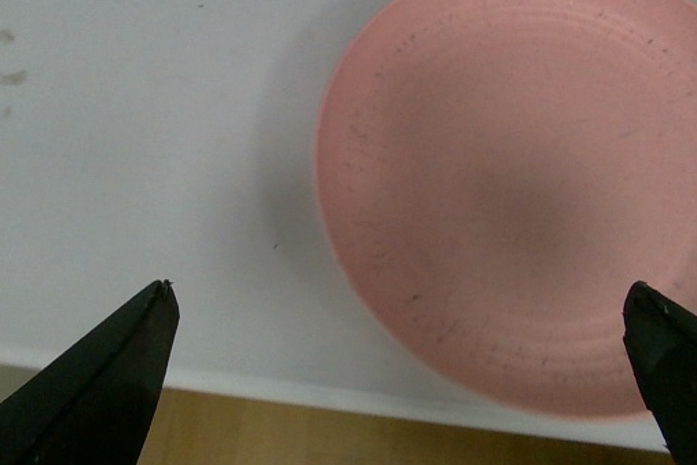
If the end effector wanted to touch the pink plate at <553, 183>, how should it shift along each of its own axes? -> 98 mm right, 72 mm down, 153 mm forward
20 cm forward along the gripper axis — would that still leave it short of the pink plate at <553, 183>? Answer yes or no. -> No
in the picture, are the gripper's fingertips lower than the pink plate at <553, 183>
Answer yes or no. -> Yes
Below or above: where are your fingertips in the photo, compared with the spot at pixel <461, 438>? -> Above
